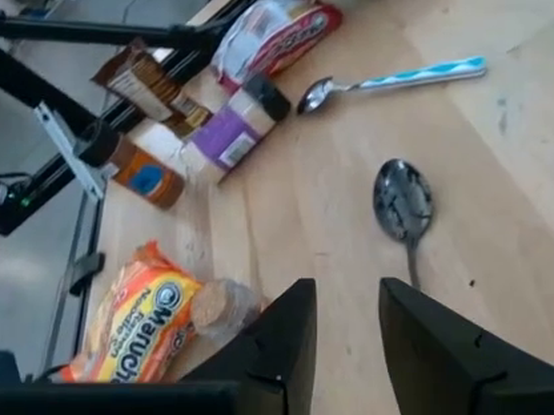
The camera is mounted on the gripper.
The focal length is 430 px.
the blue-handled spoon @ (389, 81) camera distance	34.3 cm
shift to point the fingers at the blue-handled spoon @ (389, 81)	Right by 5.7 cm, then up by 3.9 cm
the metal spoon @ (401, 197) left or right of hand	Right
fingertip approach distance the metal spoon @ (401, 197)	16.3 cm
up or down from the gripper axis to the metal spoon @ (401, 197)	Down
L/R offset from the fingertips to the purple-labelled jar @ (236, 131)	Left by 7.4 cm
